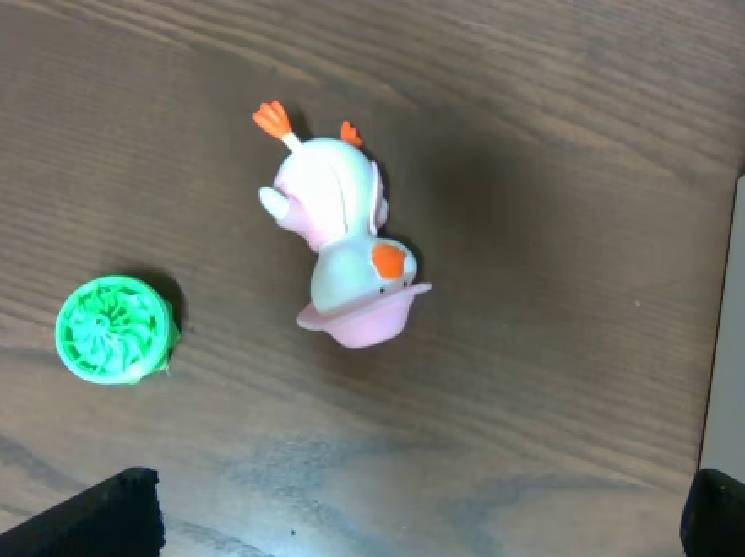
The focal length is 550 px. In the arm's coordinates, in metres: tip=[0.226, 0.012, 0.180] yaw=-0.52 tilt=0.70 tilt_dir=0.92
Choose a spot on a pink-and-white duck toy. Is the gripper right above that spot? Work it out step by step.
Pink-and-white duck toy: at (340, 227)
Where the gripper would land: (371, 456)
Gap right in the picture ~ -0.019 m
Gap up in the picture ~ 0.107 m
Picture right, in the arm's axes = (cos(yaw), sin(yaw)) = (cos(-0.52), sin(-0.52)) = (0.868, -0.497)
Picture up, in the arm's axes = (-sin(yaw), cos(yaw)) = (0.497, 0.868)
Move = gap right * picture right + gap up * picture up = -0.019 * (0.868, -0.497) + 0.107 * (0.497, 0.868) = (0.037, 0.102) m
Target = tip + move = (0.226, 0.012) + (0.037, 0.102) = (0.263, 0.114) m
Length of the move = sqrt(0.037**2 + 0.102**2) = 0.109 m
Lined up (within 0.02 m)? 0.109 >= 0.02, so no
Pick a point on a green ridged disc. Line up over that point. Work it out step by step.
Green ridged disc: at (119, 329)
Where the gripper would land: (371, 456)
Gap right in the picture ~ -0.121 m
Gap up in the picture ~ 0.058 m
Picture right, in the arm's axes = (cos(yaw), sin(yaw)) = (cos(-0.52), sin(-0.52)) = (0.868, -0.497)
Picture up, in the arm's axes = (-sin(yaw), cos(yaw)) = (0.497, 0.868)
Move = gap right * picture right + gap up * picture up = -0.121 * (0.868, -0.497) + 0.058 * (0.497, 0.868) = (-0.076, 0.110) m
Target = tip + move = (0.226, 0.012) + (-0.076, 0.110) = (0.150, 0.122) m
Length of the move = sqrt((-0.076)**2 + 0.110**2) = 0.134 m
Already lined up (within 0.02 m)? 0.134 >= 0.02, so no
